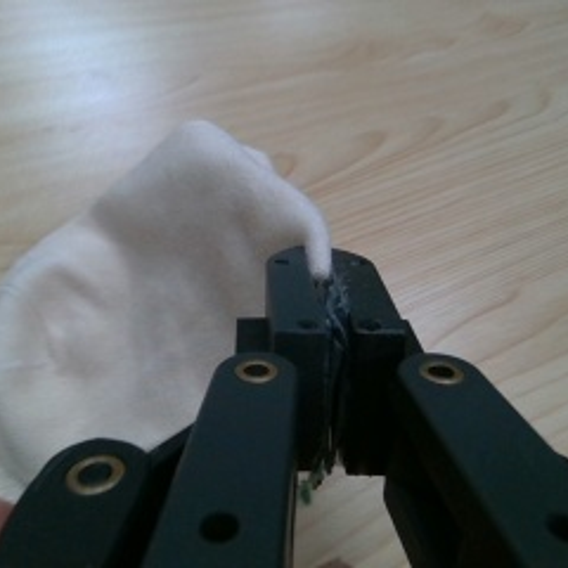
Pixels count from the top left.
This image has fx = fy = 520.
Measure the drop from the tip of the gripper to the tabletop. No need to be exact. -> 5 cm
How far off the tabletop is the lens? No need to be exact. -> 15 cm
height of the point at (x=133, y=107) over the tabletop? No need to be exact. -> 0 cm
